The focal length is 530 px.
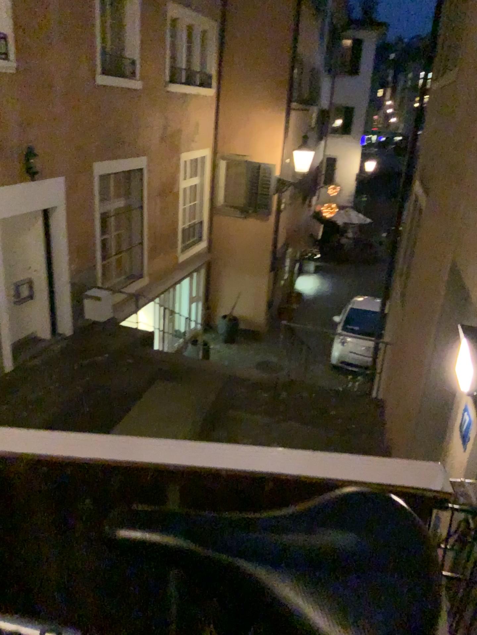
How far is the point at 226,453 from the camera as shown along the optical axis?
72cm

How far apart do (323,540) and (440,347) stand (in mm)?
3488

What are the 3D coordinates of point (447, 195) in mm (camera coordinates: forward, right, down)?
(3695, 1466, -803)

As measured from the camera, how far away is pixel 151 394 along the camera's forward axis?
495cm

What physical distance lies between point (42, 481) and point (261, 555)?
482 mm

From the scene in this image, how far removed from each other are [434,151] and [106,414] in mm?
3470

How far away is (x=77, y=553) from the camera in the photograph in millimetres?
843

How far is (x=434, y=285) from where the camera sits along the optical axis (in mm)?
3686

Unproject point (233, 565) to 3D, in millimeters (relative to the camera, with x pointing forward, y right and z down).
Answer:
(426, -3, 206)

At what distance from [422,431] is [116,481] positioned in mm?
3614

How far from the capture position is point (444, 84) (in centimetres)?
420

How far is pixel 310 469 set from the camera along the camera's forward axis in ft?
2.31

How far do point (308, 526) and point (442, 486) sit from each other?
34cm

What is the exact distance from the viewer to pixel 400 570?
15.2 inches

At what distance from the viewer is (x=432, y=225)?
3998 mm

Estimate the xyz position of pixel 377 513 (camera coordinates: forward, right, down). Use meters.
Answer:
(0.43, 0.12, 0.17)

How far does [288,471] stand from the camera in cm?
70
